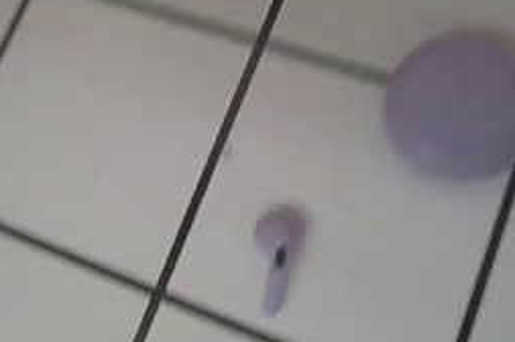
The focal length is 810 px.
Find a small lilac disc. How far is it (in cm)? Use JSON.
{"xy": [461, 96], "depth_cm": 26.1}
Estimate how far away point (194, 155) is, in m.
0.295
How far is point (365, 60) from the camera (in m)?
0.291
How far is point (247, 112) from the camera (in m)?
0.295
